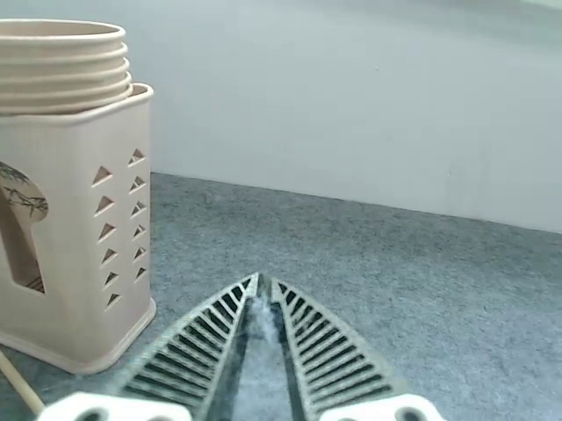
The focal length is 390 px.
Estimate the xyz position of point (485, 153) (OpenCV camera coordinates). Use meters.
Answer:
(0.223, -0.067, 0.456)

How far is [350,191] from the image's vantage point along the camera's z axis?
0.484 m

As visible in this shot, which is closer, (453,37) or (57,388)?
(57,388)

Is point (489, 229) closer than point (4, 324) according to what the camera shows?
No

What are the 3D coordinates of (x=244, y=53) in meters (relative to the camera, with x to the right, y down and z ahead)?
(-0.048, -0.164, 0.413)

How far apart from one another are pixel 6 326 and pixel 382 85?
15.17 inches

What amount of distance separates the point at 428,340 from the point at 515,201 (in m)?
0.273

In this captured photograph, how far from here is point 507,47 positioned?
0.402m

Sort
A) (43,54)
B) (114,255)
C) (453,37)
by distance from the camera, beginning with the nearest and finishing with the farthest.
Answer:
(43,54)
(114,255)
(453,37)

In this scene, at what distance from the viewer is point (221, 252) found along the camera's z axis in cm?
35.9

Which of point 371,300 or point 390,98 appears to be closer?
point 371,300

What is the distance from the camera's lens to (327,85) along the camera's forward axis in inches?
16.74

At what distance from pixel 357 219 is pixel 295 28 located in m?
0.212

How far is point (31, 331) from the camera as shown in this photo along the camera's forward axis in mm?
231

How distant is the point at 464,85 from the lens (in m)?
0.421

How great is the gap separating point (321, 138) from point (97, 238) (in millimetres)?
303

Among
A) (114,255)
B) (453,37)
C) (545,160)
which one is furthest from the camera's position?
(545,160)

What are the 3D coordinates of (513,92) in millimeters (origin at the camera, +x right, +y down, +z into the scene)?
(236, -126, 422)

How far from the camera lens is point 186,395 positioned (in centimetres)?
8.4

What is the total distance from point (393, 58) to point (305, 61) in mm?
92

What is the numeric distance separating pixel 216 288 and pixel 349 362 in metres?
0.238

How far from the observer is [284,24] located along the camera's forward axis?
398 mm

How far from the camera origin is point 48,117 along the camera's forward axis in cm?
15.7
